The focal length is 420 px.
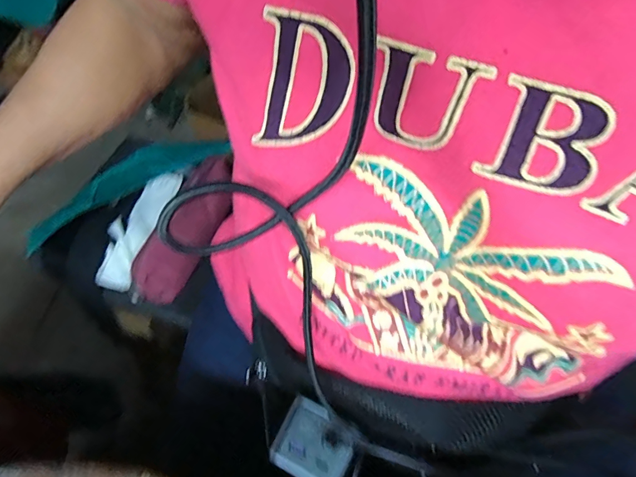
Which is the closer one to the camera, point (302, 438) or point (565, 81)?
point (565, 81)

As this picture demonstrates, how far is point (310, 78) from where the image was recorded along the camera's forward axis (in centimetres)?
18.1

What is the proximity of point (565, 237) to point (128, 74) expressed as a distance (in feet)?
1.106

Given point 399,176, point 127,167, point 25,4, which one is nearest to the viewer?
point 399,176

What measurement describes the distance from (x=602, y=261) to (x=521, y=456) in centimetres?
16.2

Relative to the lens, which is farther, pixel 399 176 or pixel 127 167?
pixel 127 167

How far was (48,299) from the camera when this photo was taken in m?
1.092

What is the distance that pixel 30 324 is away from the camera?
1041mm

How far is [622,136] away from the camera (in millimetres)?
155

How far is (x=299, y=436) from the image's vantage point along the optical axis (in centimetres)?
27.5

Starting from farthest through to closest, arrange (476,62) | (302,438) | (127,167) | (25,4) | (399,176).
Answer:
(25,4), (127,167), (302,438), (399,176), (476,62)

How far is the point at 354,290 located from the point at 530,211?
0.099 metres

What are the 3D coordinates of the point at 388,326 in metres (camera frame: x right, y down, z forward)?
(0.040, 0.052, 0.247)

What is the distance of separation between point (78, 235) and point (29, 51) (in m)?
1.199

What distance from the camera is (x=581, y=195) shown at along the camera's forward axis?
16.3 centimetres

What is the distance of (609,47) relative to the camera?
147 mm

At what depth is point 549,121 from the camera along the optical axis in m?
0.157

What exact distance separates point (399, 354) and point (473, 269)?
76 mm

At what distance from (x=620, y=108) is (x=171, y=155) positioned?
599mm

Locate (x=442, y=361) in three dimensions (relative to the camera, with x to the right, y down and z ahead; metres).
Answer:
(0.071, 0.072, 0.246)

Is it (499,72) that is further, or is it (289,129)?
(289,129)

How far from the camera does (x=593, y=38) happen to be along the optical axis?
0.146 m

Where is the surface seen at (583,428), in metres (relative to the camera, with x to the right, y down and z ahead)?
(0.157, 0.114, 0.257)
